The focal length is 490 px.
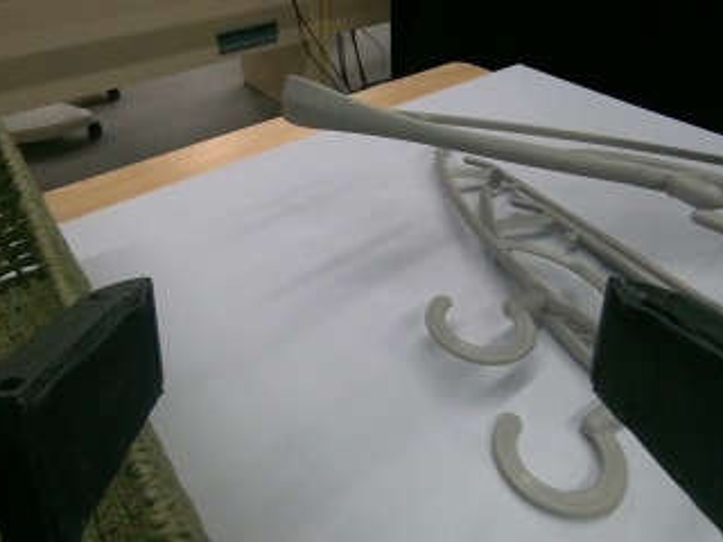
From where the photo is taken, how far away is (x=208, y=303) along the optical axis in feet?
1.078

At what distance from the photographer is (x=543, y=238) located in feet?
1.311

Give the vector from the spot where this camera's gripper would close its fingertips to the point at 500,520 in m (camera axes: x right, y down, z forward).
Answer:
(0.063, 0.111, 0.121)

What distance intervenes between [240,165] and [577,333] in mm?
322

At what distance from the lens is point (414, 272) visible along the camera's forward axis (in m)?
0.363

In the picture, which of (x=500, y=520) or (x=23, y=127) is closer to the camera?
(x=500, y=520)

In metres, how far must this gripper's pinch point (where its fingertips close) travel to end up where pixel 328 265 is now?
0.252

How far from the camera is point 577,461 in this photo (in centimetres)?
25.9

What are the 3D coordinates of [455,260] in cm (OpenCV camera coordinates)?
(6.9, -0.8, 37.3)

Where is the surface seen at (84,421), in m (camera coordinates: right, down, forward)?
(-0.039, 0.021, 0.065)

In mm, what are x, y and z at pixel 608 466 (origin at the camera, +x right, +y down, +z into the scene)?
(123, 98, 254)

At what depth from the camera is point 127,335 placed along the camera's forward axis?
0.255 ft

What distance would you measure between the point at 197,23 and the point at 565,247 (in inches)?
53.95

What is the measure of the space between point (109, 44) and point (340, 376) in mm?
1338

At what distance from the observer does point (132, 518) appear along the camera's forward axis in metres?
0.220

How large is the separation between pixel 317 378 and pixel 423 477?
0.081m

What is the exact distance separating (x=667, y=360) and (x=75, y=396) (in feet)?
0.288

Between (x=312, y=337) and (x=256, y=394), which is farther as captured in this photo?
(x=312, y=337)

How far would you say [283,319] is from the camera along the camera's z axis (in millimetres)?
322

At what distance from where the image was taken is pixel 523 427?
0.272 meters

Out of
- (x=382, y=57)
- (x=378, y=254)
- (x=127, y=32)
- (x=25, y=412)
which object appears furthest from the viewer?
(x=382, y=57)

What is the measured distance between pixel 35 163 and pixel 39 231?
5.541 feet

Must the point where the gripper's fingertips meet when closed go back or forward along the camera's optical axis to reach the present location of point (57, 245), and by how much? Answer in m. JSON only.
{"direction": "forward", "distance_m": 0.082}

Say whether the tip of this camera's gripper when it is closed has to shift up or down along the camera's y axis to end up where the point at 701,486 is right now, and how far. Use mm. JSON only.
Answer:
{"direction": "down", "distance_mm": 26}

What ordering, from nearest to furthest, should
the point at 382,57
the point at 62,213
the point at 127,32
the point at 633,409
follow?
the point at 633,409 < the point at 62,213 < the point at 127,32 < the point at 382,57

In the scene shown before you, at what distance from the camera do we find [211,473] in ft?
0.792

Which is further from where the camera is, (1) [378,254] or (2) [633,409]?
(1) [378,254]
